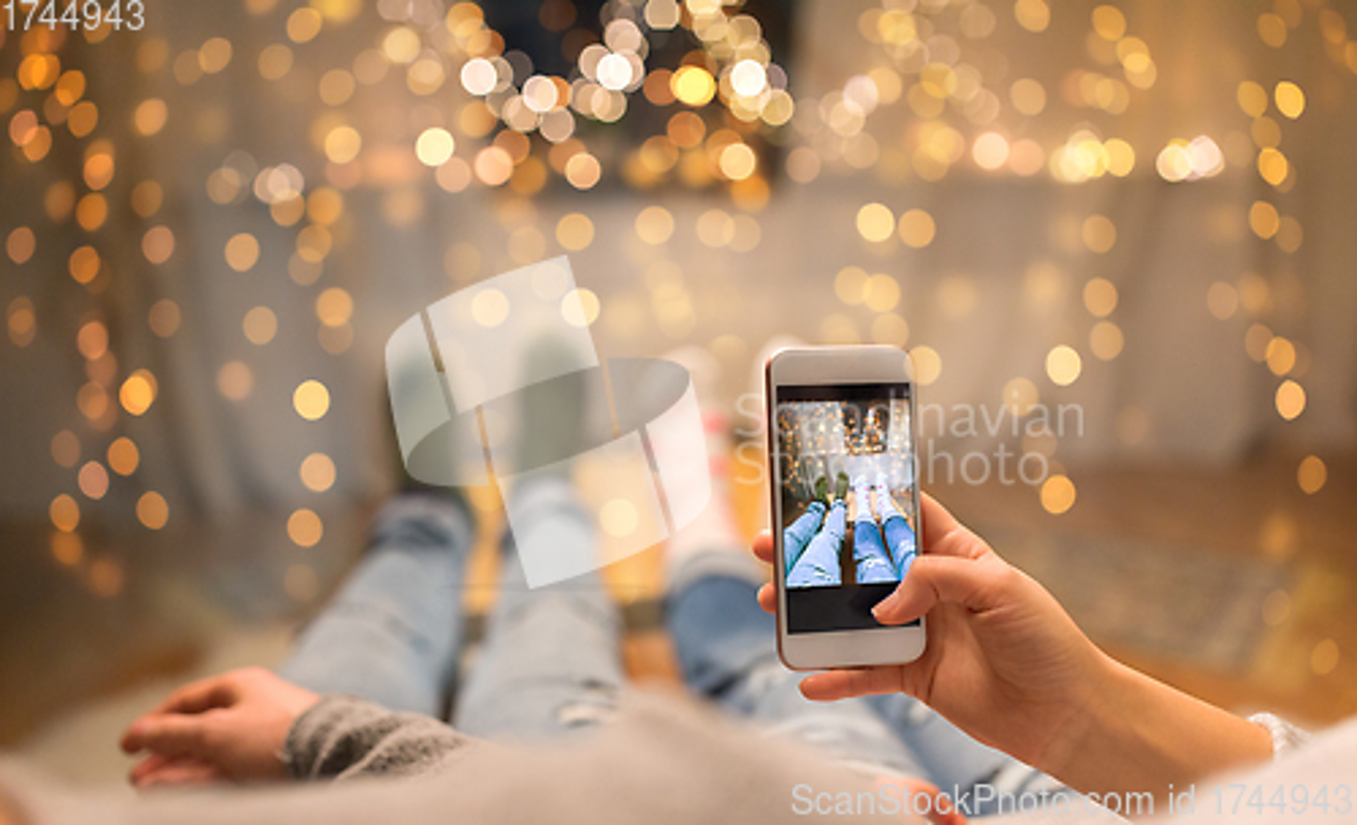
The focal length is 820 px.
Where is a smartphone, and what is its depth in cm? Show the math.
Position in the image: (842, 503)
Edge pixels: (842, 348), (842, 666)
Apparent span = 666 - 348 = 318 px
Real span: about 13.6 cm
Depth = focal length * real span / apparent span = 820 * 13.6 / 318 = 35.1 cm
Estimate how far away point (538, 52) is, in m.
0.486
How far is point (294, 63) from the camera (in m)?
0.478
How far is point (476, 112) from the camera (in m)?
0.490
